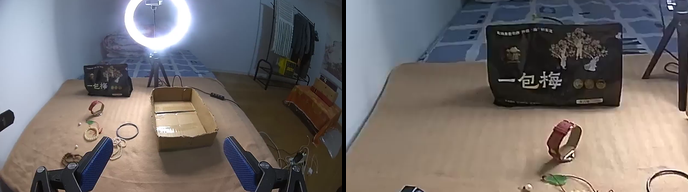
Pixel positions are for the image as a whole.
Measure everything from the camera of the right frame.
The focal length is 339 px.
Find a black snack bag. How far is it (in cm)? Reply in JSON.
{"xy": [553, 66], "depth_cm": 58.8}
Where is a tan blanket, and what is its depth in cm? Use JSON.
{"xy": [453, 145], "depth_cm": 51.4}
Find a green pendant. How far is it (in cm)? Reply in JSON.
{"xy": [556, 180], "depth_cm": 45.0}
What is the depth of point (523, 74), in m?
0.59
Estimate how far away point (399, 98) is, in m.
0.63
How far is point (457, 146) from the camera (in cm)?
51.4
